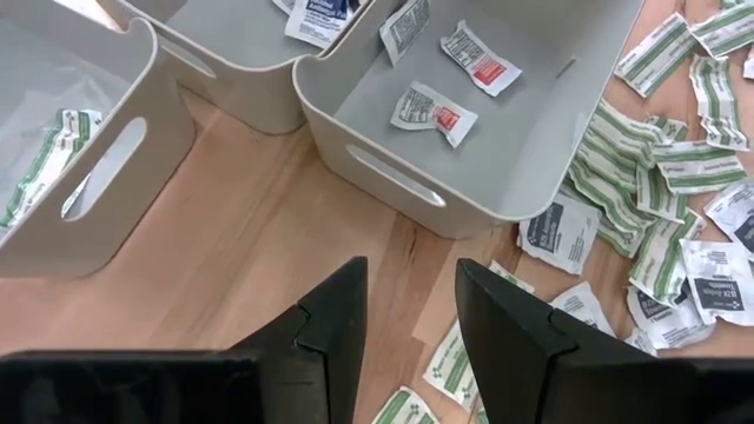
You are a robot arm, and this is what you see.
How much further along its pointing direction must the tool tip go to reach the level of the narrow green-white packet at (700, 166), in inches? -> 7.1 inches
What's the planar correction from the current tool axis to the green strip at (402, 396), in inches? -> Right by 0.1 inches, down by 4.6 inches
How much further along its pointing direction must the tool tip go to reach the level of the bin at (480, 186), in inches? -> 6.0 inches
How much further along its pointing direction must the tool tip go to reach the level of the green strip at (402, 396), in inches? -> 2.9 inches
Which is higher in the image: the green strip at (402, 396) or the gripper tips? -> The gripper tips
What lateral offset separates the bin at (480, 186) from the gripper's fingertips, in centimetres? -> Right by 5.7 centimetres
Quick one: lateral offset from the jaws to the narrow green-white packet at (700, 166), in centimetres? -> Right by 22.8 centimetres
